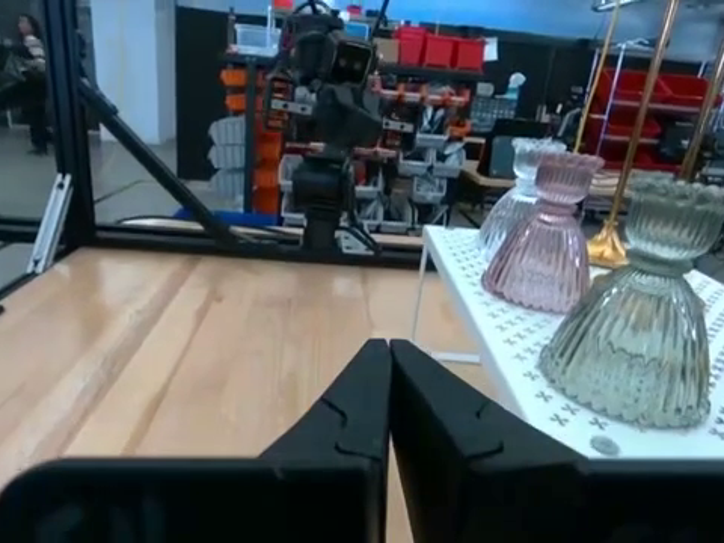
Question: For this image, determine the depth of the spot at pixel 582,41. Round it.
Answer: 4.29 m.

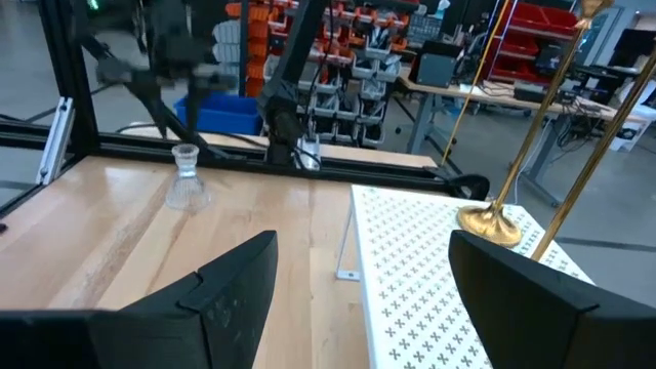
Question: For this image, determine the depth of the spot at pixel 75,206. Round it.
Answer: 0.49 m.

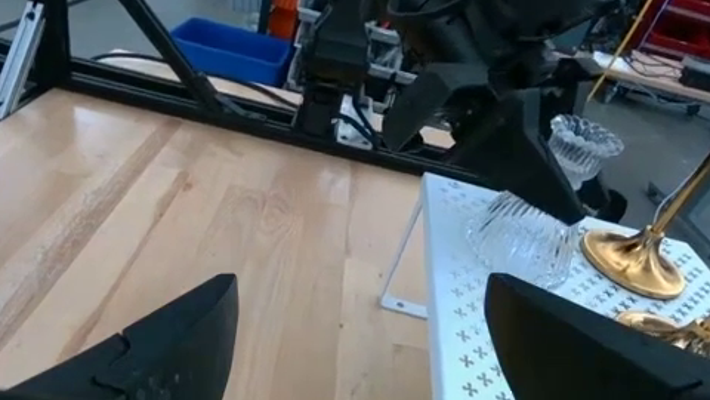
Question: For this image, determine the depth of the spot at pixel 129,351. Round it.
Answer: 0.06 m.

